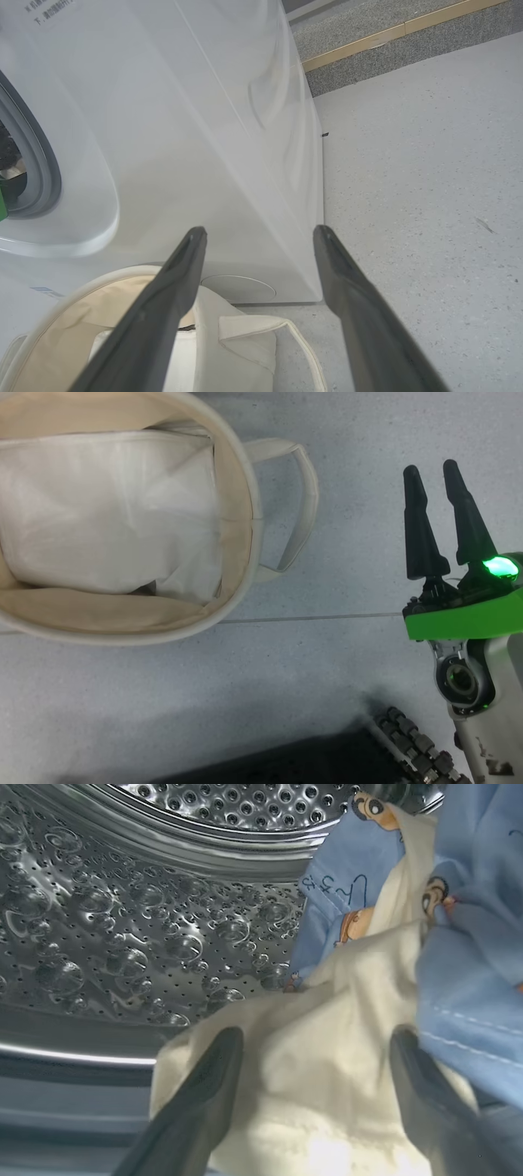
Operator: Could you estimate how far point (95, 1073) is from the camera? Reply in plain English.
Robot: Depth: 5.4 inches.
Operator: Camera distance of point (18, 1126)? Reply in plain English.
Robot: That's 4.8 inches.
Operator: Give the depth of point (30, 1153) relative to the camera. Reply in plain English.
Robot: 4.7 inches.
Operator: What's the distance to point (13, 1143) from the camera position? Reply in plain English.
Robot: Somewhere near 4.7 inches.
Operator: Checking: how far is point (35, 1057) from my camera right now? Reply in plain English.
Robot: About 5.3 inches.
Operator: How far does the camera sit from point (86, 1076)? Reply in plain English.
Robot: I'd estimate 5.3 inches.
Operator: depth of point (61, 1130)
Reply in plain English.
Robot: Point (61, 1130) sits about 4.8 inches away.
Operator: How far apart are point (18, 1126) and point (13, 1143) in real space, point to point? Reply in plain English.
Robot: Looks like 0.2 inches.
